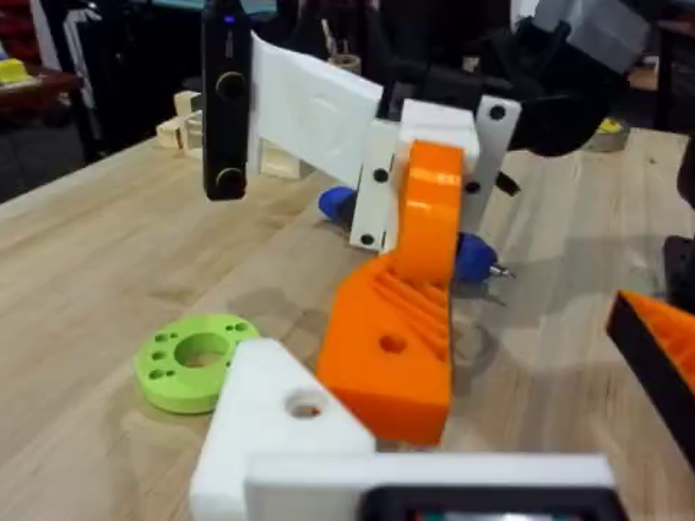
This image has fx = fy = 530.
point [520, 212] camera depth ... 0.604 m
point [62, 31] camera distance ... 2.235 m
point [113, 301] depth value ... 0.463 m
